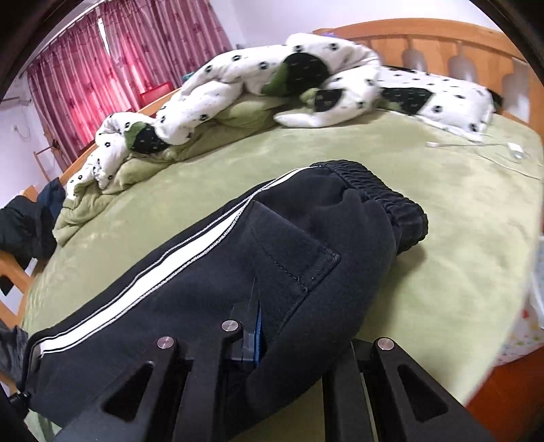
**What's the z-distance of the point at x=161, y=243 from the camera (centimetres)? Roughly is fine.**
32 cm

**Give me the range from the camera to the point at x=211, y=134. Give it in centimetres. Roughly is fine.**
58 cm

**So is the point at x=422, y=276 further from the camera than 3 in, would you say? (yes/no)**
yes

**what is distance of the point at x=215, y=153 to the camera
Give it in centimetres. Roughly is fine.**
56 cm

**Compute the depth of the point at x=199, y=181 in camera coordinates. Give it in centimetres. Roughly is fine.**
45 cm

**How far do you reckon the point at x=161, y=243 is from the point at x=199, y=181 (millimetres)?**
186 mm

